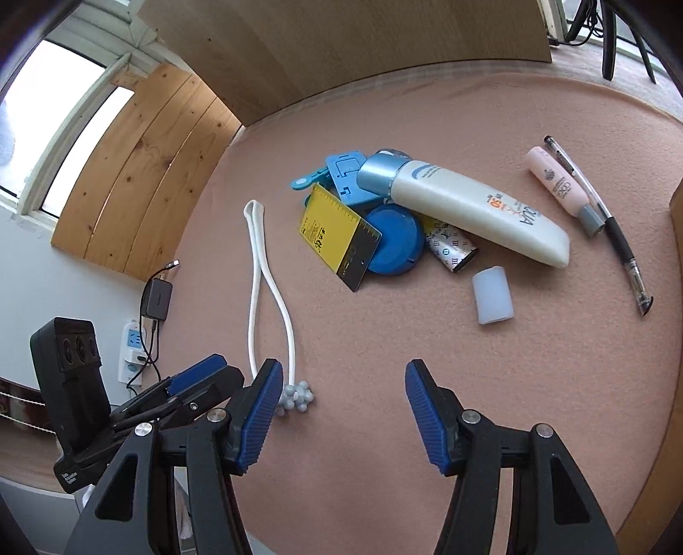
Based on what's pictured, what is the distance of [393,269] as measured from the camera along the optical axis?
16.7cm

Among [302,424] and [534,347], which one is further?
[302,424]

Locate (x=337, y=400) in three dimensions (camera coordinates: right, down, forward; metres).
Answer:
(-0.004, 0.074, 0.177)

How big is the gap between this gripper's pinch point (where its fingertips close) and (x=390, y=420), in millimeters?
57

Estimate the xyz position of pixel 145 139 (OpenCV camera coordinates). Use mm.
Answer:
(-379, -301, 331)

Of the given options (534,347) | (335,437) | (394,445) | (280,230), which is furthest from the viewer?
(280,230)

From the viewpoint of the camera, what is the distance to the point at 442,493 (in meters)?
0.120

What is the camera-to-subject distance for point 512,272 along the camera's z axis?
0.137 meters

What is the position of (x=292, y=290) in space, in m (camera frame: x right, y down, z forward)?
(-0.044, -0.006, 0.228)

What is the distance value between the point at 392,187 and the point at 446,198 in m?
0.034

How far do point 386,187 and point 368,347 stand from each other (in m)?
0.106

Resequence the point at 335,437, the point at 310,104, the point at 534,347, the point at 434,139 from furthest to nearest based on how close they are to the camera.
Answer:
the point at 310,104
the point at 434,139
the point at 335,437
the point at 534,347

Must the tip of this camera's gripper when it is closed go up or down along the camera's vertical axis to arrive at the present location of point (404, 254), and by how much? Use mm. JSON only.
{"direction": "up", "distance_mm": 63}

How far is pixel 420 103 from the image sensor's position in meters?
0.212

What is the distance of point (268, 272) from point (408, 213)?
142 mm

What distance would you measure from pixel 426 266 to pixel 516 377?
0.093 metres

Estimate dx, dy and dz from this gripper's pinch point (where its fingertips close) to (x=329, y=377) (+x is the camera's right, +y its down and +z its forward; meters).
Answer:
(-0.011, 0.022, 0.056)

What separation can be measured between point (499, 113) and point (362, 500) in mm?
332

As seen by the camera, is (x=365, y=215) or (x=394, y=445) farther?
(x=365, y=215)

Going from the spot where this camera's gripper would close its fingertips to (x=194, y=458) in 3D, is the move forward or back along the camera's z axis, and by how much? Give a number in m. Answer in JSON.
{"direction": "back", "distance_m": 0.077}

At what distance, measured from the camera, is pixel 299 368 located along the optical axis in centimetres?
20.1

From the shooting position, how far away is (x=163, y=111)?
338mm

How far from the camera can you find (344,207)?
193 millimetres

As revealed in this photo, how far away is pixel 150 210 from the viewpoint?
372 mm

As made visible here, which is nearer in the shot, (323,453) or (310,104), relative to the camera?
(323,453)

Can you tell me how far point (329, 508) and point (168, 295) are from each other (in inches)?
15.70

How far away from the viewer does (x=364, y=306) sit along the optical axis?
18.6 centimetres
